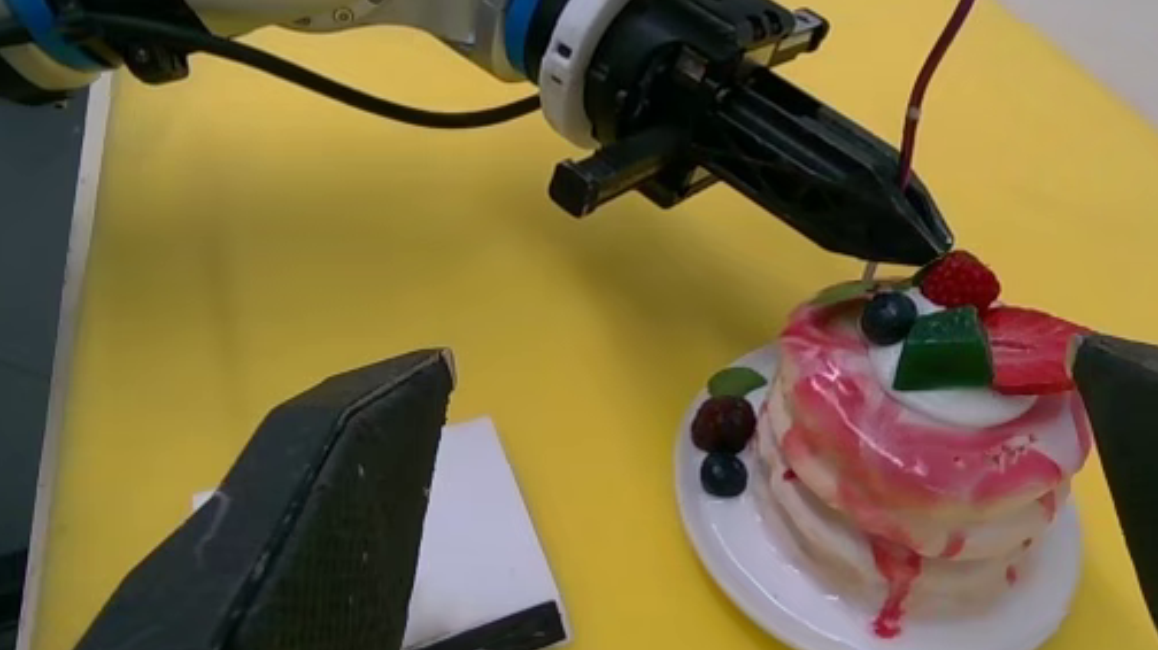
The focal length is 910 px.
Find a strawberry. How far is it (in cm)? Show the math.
Position in the image: (961, 283)
Endpoints: (937, 263), (984, 310)
Size in the image = sqrt((984 - 937)**2 + (310 - 263)**2) = 66 px
True size ~ 1.6 cm
Depth = focal length * true size / size in the image = 910 * 1.6 / 66 = 22.1 cm
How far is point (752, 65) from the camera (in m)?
0.252
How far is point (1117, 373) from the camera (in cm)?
9.3
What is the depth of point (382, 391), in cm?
8.2
